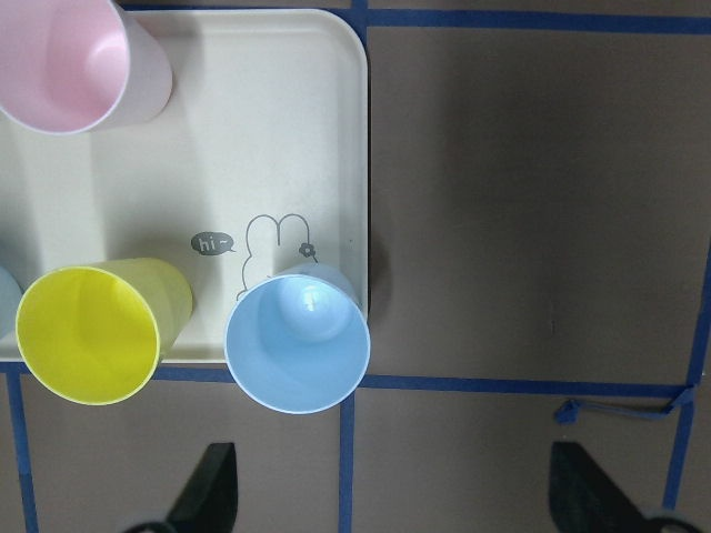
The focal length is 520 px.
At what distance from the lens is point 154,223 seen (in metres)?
0.339

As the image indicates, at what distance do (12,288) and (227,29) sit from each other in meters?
0.219

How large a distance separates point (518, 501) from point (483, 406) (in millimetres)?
81

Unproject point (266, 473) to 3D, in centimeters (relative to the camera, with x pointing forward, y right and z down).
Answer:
(37.7, -6.7, 15.0)

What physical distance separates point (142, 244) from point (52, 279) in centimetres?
8.1

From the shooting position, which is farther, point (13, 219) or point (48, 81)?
point (13, 219)

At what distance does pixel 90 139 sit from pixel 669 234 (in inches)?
14.87

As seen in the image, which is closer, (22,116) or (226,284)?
(22,116)

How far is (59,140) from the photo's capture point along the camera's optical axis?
1.074ft

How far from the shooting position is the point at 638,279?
0.342 m

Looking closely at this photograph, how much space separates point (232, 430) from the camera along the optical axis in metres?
0.371

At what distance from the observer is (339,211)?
1.098ft

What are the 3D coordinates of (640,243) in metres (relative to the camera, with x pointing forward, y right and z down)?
(0.336, 0.184, -0.016)

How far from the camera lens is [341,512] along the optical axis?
0.383m

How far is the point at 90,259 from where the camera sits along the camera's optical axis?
1.130ft

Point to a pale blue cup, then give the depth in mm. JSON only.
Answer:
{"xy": [297, 342], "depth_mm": 341}

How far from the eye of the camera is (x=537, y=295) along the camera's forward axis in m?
0.346

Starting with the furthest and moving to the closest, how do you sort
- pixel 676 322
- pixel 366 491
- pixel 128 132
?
pixel 366 491 > pixel 676 322 > pixel 128 132
